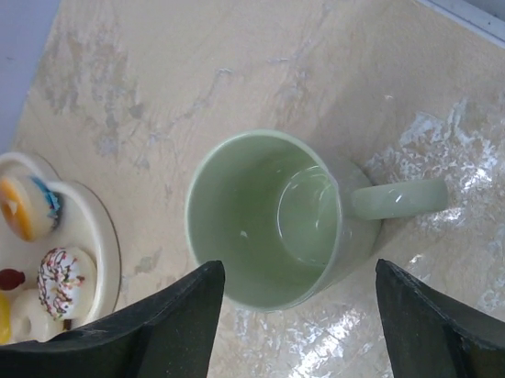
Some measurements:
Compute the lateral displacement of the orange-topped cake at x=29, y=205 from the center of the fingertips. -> Left: 0.256 meters.
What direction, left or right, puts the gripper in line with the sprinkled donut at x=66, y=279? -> Left.
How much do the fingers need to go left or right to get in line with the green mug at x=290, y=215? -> Left: 0.006 meters.
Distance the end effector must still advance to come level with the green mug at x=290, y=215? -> Around 0.089 meters.
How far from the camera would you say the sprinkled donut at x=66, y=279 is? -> Around 0.323 meters.
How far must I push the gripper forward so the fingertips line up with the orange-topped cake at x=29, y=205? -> Around 0.149 meters.
